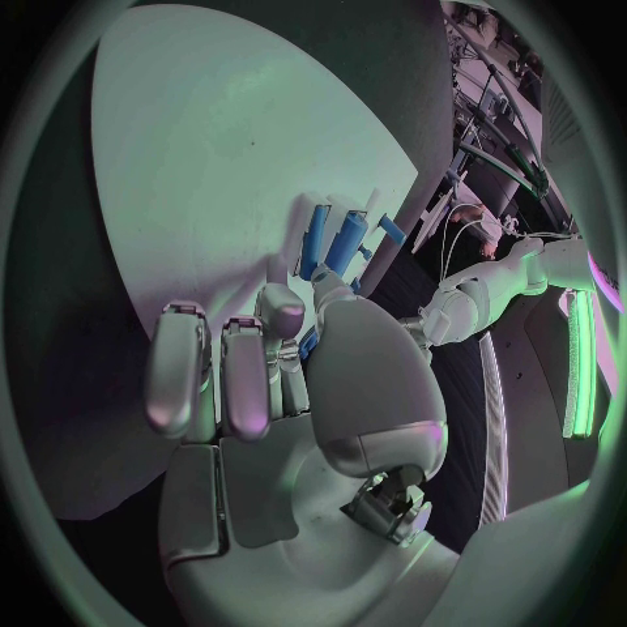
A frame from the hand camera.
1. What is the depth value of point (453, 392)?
50.5 in
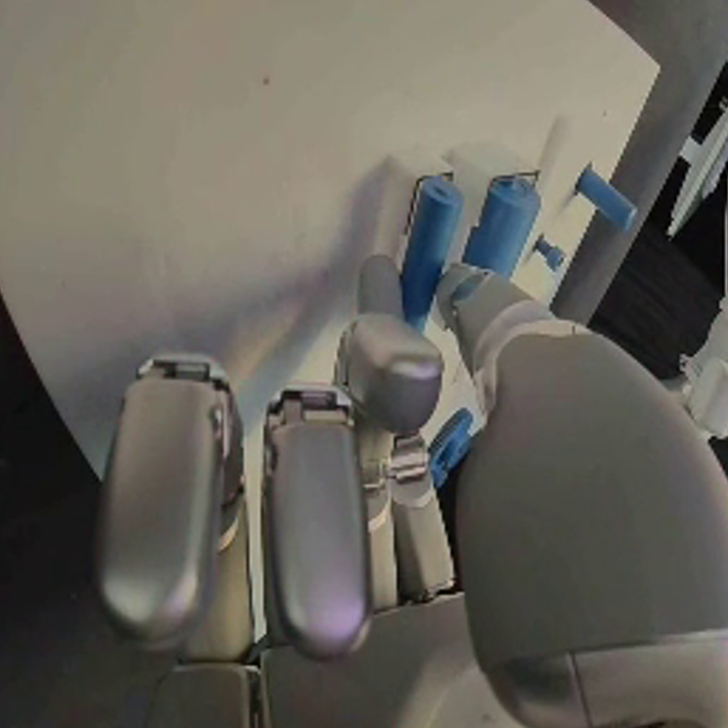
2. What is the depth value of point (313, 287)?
5.0 in
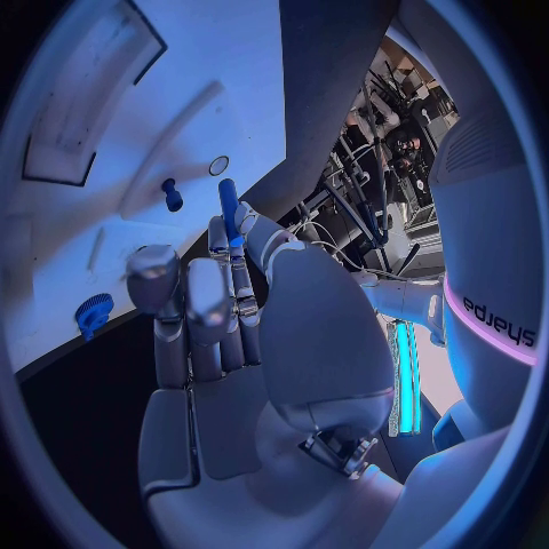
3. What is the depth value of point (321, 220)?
57.0 in
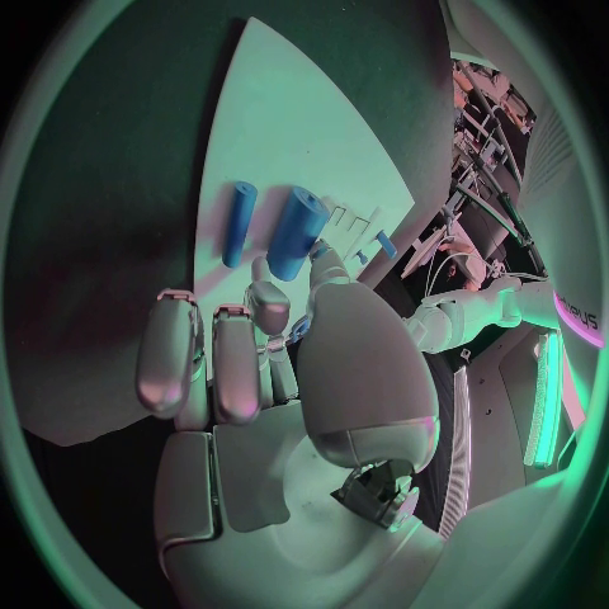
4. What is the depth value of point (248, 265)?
5.9 in
